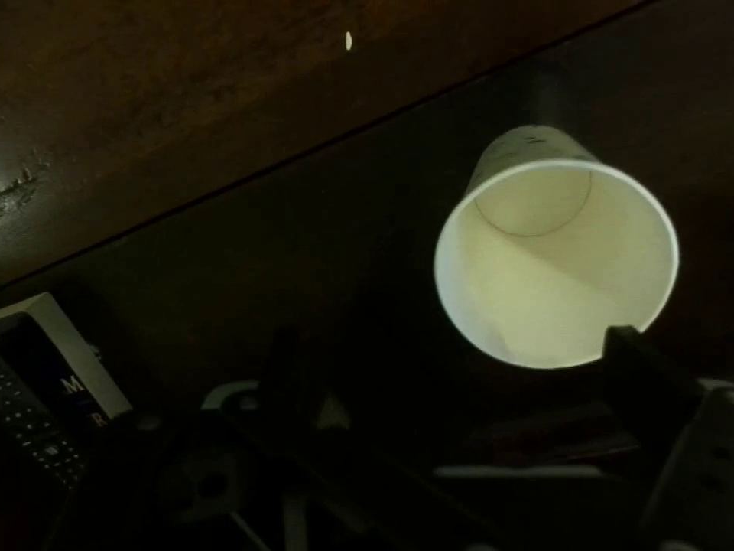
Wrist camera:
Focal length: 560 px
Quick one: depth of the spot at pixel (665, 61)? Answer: ~0.273 m
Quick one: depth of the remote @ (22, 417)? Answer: ~0.408 m
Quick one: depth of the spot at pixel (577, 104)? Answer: ~0.290 m
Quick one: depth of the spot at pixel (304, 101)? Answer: ~0.316 m
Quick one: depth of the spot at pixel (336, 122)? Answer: ~0.318 m
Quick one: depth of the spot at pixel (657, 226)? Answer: ~0.198 m
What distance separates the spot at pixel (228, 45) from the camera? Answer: ~0.310 m
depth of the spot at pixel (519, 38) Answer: ~0.281 m
